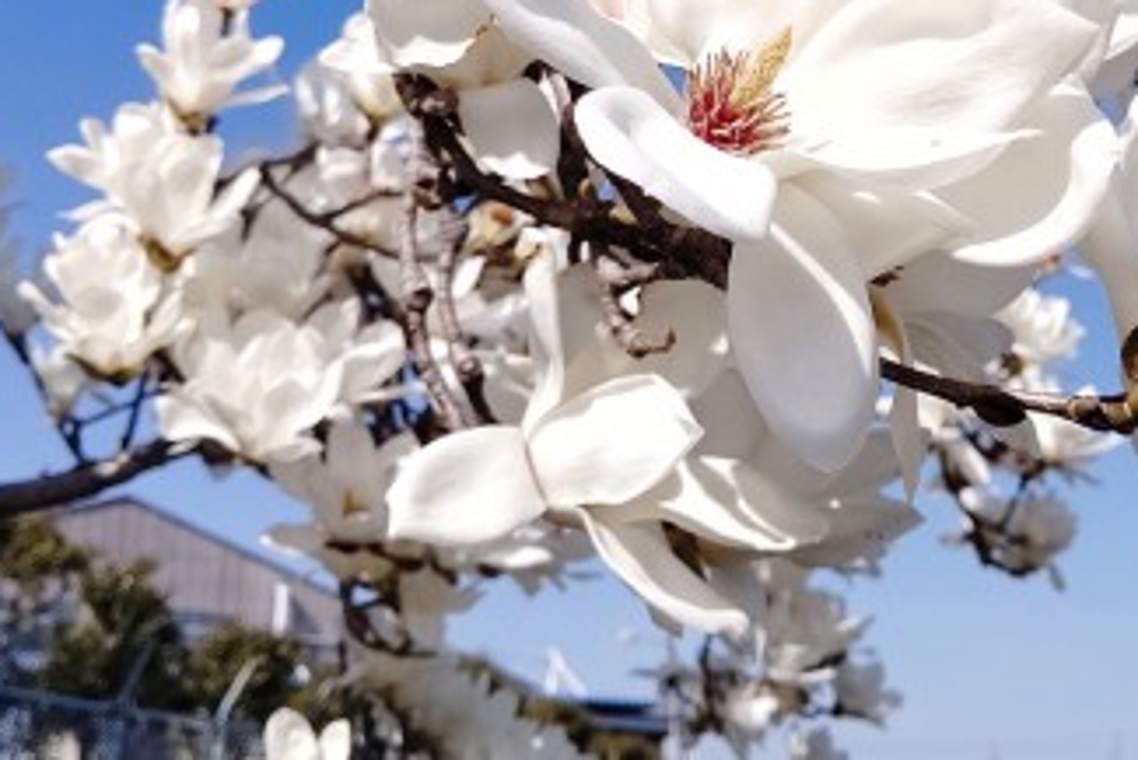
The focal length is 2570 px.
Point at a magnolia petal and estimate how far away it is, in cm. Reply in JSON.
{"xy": [929, 71], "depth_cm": 45.8}
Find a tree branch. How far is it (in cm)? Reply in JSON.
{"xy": [22, 492], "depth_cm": 113.9}
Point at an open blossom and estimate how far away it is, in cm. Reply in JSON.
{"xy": [782, 50], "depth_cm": 47.0}
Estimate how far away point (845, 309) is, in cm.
45.6
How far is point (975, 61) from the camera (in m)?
0.457
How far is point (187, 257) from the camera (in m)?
1.172
